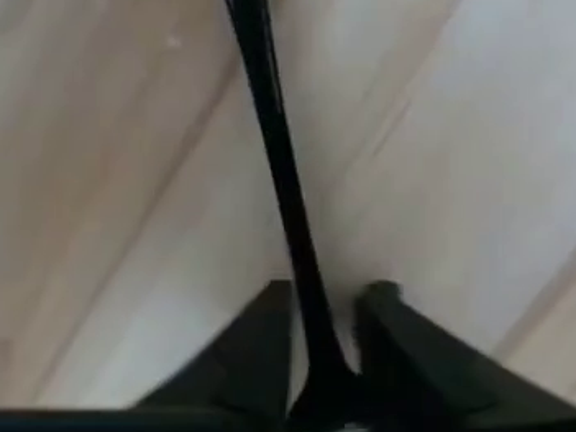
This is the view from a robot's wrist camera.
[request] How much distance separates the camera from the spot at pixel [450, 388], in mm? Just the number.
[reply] 64
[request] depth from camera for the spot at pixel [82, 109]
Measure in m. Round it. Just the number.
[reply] 0.08
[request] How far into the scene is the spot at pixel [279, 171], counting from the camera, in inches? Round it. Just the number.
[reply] 3
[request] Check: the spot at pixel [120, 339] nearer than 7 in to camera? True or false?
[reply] true
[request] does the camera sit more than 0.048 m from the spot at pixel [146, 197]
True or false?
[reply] true
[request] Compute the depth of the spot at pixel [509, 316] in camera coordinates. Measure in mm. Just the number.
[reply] 99
